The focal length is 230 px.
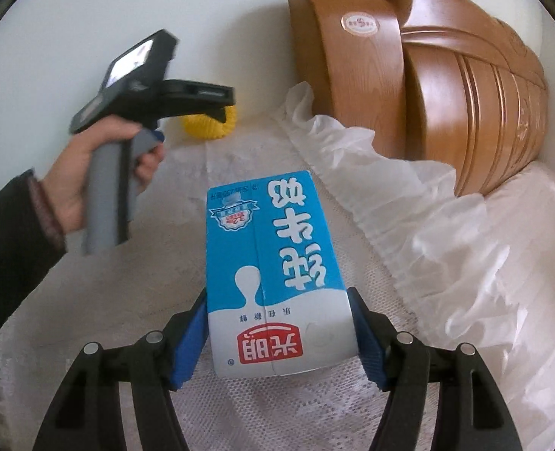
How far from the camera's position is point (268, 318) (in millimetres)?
90

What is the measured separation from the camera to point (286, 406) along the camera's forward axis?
0.10 m

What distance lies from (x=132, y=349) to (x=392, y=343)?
0.09 meters

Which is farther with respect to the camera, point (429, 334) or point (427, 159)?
point (427, 159)

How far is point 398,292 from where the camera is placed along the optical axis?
0.419 feet

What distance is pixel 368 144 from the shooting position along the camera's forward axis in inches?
8.85

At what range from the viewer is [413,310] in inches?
4.62

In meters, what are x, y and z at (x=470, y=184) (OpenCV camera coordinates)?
(0.462, -0.104, 0.412)

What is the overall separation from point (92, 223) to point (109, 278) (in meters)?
0.09

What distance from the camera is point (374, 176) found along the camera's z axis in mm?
178

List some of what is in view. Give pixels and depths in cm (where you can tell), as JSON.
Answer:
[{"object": "lace-covered tabletop", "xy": [279, 419]}, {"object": "blue-and-white milk carton", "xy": [275, 275], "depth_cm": 10.1}]

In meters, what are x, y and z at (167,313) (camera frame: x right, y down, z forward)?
(-0.079, 0.063, 0.147)

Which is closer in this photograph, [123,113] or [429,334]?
[429,334]

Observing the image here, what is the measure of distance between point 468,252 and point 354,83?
0.25 metres

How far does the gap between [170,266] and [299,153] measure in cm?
17.2

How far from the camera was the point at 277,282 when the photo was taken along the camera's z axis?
3.89 inches

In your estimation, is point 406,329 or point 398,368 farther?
point 406,329

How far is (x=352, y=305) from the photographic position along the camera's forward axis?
0.312 feet
